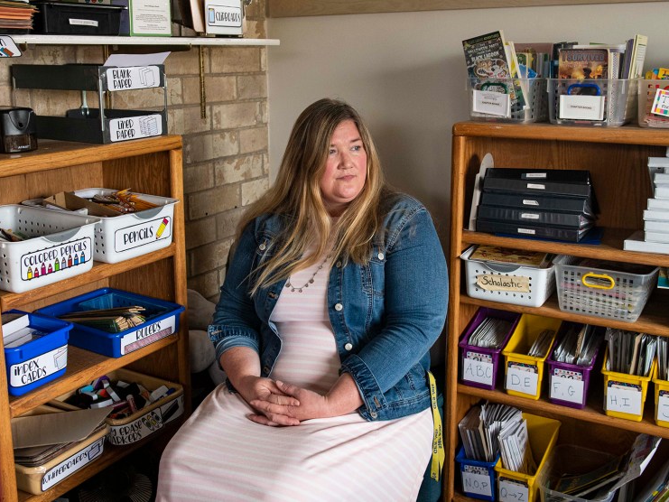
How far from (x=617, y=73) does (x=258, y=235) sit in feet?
3.34

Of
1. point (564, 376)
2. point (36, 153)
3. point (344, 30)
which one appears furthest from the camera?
point (344, 30)

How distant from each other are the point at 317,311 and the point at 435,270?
32 cm

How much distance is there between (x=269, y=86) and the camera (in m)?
2.88

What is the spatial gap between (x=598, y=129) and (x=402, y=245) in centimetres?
56

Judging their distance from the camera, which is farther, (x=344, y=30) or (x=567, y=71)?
(x=344, y=30)

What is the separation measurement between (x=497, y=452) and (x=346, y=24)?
1.46 metres

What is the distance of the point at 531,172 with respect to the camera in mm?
2157

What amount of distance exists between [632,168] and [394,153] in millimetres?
761

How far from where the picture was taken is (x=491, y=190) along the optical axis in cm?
217

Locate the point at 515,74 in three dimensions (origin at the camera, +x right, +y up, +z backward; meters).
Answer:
(0.48, 0.47, -2.09)

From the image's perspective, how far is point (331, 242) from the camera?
6.77 feet

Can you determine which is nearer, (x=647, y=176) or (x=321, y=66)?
(x=647, y=176)

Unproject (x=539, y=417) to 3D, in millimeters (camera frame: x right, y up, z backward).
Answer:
(653, -531, -2511)

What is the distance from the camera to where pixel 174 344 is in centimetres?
226

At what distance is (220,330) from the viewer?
2.11 m

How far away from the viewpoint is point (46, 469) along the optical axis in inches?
73.0

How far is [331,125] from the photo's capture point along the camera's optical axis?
2025 millimetres

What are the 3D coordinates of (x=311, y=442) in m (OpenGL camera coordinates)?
(-0.05, -0.42, -1.74)

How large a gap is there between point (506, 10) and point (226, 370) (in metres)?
1.31

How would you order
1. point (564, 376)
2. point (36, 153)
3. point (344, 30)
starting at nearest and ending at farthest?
point (36, 153) → point (564, 376) → point (344, 30)

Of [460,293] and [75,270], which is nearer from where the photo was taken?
[75,270]

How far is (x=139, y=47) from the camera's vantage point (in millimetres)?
2366
